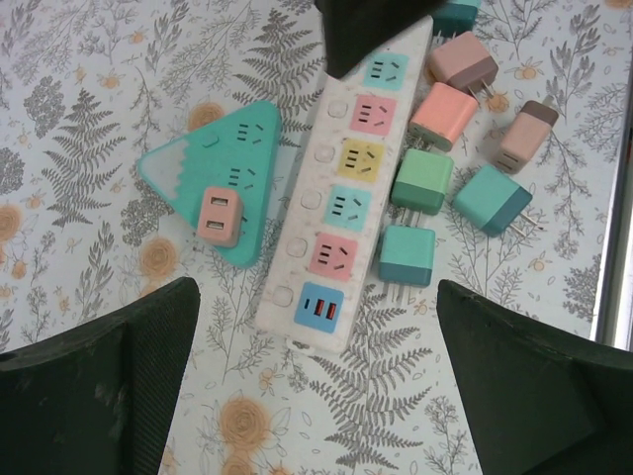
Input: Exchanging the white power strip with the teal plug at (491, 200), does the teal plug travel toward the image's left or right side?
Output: left
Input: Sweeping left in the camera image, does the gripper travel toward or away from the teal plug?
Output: away from
